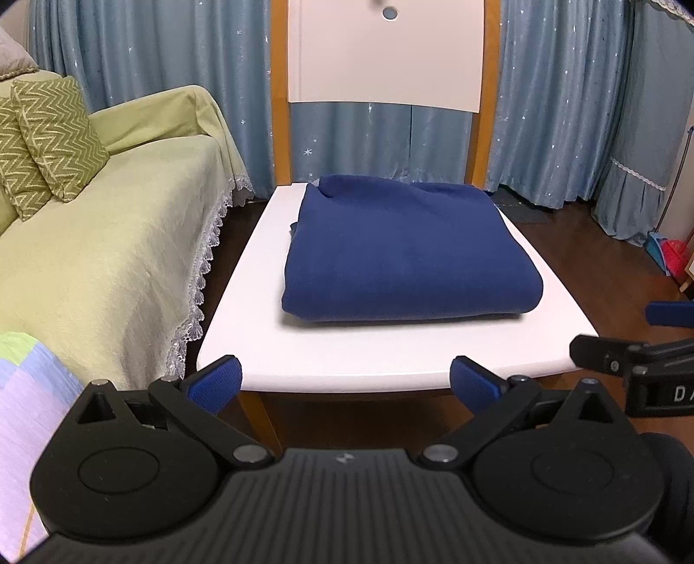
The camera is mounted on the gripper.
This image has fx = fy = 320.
Question: Which is the far one, point x=317, y=554 or point x=357, y=118?
Answer: I think point x=357, y=118.

Question: What is the distance between the camera and point x=475, y=390, in cm?
Answer: Close to 10 cm.

Question: Along the viewing direction, how far away is point x=355, y=190, in cm?
Answer: 35 cm, roughly.

Question: From where this photo was taken, how far away is point x=102, y=283, in cm?
Answer: About 34 cm.

Question: i need the depth for point x=600, y=263
I need it in cm.
Answer: 121 cm.

Question: What's the depth to point x=157, y=389, in cm?
Answer: It's roughly 8 cm from the lens.

